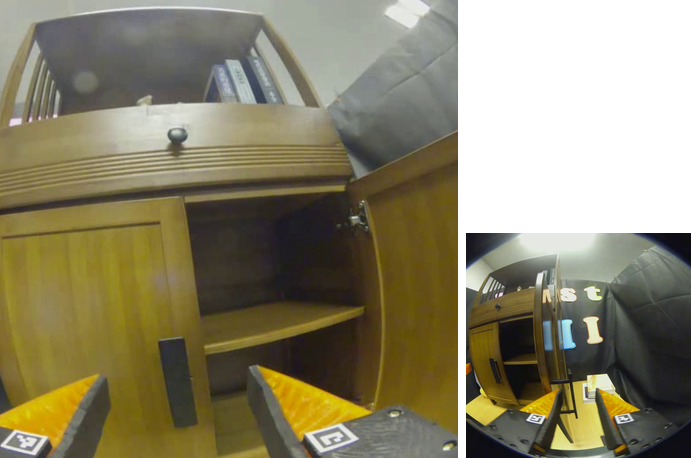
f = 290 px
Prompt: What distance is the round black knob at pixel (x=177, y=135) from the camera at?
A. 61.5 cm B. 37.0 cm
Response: B

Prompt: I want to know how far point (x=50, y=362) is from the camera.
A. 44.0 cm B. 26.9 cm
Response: B

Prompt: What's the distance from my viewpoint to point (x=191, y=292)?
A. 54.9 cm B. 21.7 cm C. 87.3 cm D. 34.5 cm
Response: D

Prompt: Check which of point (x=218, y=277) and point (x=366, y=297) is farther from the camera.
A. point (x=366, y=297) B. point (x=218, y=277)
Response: B

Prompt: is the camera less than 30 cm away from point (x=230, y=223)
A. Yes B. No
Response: B

